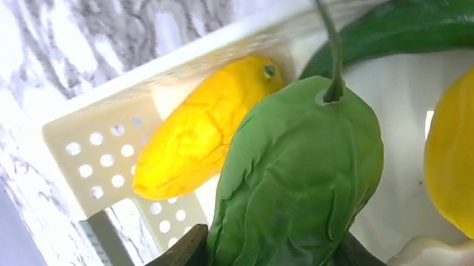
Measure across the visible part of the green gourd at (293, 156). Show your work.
Actual span ≈ 4.7 cm
Endpoints: (236, 133), (375, 189)
Span in pixels = √((375 − 236)² + (189 − 133)²) = 150 px
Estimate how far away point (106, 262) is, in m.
0.24
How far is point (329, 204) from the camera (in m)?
0.11
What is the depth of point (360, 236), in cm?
23.4
